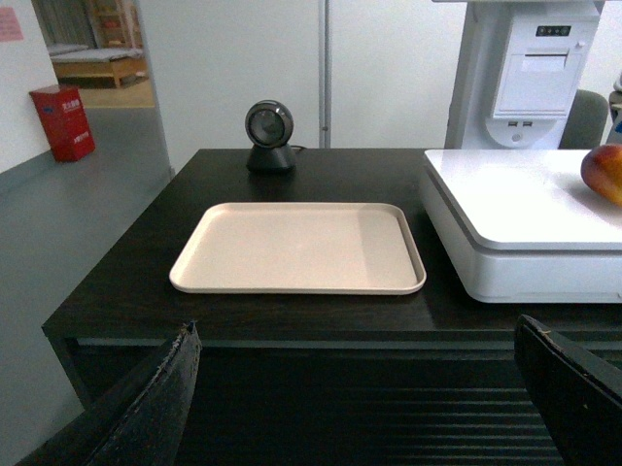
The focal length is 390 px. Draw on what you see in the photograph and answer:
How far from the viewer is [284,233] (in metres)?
0.562

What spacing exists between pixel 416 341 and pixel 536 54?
0.474 m

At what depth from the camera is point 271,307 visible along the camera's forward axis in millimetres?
427

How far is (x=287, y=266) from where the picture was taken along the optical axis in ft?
1.607

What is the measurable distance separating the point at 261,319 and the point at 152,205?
1.164 ft

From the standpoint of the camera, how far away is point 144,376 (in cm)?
7.9

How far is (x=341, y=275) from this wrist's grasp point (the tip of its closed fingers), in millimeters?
372

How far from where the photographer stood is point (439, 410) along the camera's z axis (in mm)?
438

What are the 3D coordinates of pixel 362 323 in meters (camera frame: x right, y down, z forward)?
(0.042, 0.085, 0.402)

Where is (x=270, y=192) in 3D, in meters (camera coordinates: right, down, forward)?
(-0.088, -0.086, 0.686)

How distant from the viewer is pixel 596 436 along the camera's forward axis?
0.225ft

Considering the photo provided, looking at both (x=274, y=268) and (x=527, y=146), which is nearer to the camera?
(x=274, y=268)

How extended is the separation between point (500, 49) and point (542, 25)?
59 millimetres

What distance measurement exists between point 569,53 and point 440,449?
0.586 meters

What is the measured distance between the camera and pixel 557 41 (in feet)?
1.859

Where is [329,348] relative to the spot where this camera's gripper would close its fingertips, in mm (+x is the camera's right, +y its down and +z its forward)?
(1, 89, 308)

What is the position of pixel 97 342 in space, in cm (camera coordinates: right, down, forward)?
(-23.9, 10.8, 41.6)

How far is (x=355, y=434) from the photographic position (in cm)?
45.6

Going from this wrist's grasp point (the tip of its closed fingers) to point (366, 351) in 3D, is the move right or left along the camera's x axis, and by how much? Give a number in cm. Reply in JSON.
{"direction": "right", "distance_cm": 3.9}

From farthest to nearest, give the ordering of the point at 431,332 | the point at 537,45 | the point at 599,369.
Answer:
1. the point at 537,45
2. the point at 431,332
3. the point at 599,369

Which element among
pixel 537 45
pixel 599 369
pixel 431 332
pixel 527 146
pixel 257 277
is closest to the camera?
pixel 599 369

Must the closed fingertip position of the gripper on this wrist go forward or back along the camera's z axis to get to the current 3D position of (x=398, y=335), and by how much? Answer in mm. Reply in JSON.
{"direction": "forward", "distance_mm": 295}

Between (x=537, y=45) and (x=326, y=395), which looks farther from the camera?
(x=537, y=45)

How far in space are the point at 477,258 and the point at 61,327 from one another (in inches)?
17.05

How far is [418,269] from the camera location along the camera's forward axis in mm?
468

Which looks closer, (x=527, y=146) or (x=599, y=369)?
(x=599, y=369)

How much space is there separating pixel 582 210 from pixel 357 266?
25.7 cm
